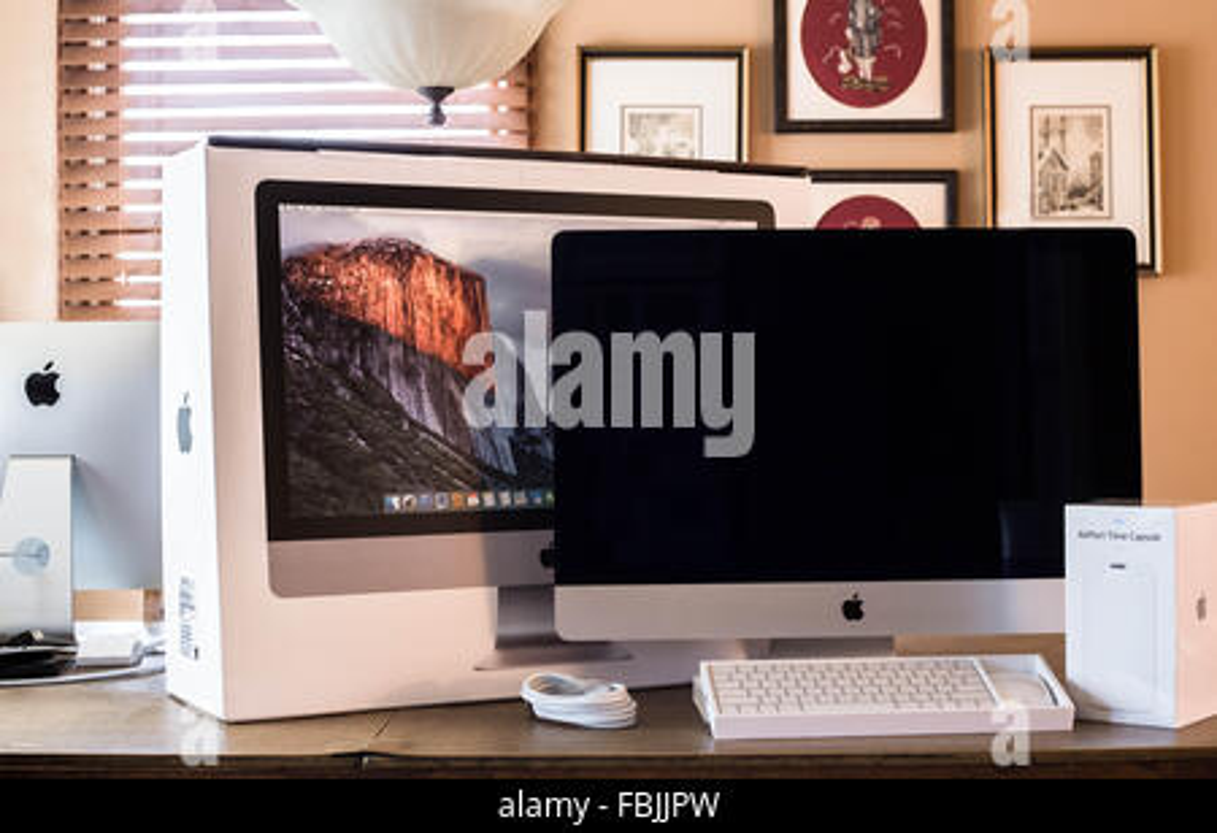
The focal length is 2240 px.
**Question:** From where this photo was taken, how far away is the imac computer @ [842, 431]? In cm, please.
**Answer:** 248.1

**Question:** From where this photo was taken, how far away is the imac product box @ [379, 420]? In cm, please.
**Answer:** 251.3

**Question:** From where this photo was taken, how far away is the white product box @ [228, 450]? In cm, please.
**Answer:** 243.1

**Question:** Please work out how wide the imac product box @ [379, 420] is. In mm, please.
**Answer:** 728

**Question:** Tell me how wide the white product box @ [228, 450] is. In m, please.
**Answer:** 0.682

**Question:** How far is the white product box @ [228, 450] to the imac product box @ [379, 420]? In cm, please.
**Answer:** 17.9

